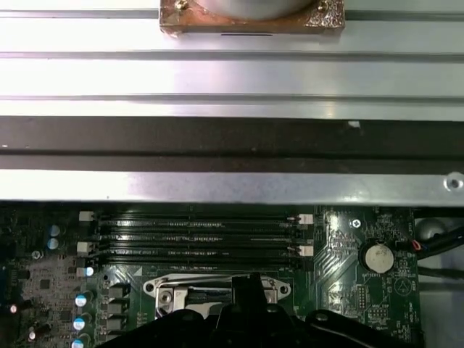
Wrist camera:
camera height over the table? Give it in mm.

Approximately 240 millimeters

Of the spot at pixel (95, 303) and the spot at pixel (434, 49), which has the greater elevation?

The spot at pixel (95, 303)

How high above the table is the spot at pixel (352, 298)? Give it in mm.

Approximately 35 millimeters

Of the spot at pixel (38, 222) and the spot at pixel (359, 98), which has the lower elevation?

The spot at pixel (359, 98)

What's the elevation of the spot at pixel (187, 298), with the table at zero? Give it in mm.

Approximately 41 millimeters

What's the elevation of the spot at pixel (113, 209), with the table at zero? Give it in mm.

Approximately 34 millimeters

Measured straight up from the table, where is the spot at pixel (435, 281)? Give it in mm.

Approximately 19 millimeters

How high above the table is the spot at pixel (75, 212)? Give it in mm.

Approximately 31 millimeters

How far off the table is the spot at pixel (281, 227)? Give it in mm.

Approximately 35 millimeters

